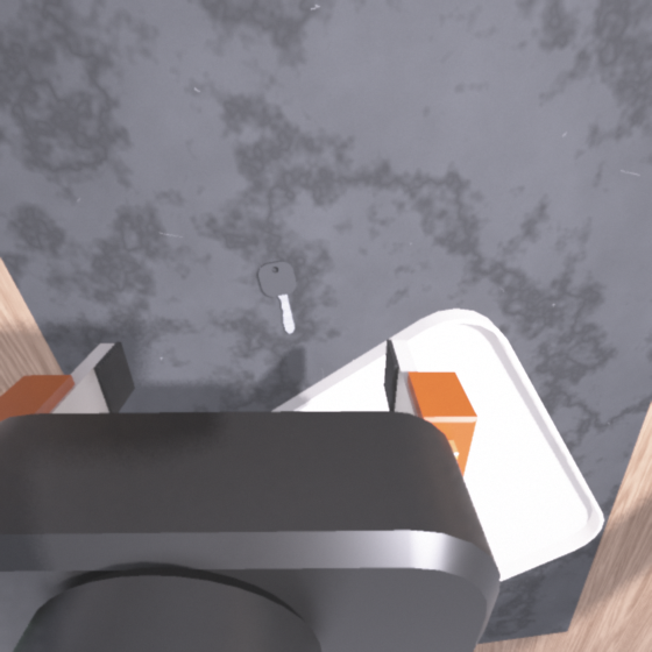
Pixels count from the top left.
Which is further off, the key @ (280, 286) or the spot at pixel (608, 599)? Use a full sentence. Of the key @ (280, 286) and the spot at pixel (608, 599), the one farther from the camera is the spot at pixel (608, 599).
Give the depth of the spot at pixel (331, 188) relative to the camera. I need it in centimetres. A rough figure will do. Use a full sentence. Looking through the camera, the spot at pixel (331, 188) is about 21 cm away.
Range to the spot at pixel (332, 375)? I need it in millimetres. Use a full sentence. Measured from the camera, the spot at pixel (332, 375) is 270 mm away.
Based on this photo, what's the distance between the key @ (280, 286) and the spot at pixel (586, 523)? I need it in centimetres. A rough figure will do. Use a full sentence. A string stretched from the key @ (280, 286) to the spot at pixel (586, 523) would measure 37 cm.
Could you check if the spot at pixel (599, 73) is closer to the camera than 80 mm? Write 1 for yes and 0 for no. 0
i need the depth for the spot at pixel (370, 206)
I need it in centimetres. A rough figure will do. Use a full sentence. The distance from the camera to the spot at pixel (370, 206) is 22 cm.
